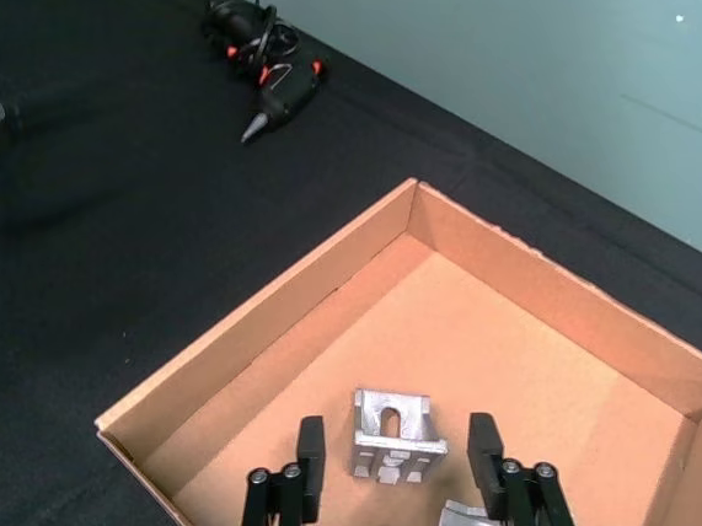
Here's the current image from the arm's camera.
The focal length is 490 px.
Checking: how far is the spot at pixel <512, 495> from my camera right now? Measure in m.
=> It's roughly 0.131 metres from the lens.
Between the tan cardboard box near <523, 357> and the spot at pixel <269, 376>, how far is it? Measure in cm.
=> Approximately 13.2 centimetres.
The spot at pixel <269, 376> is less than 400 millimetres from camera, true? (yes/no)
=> Yes.
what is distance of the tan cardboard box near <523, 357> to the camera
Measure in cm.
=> Estimated at 25.4 centimetres.
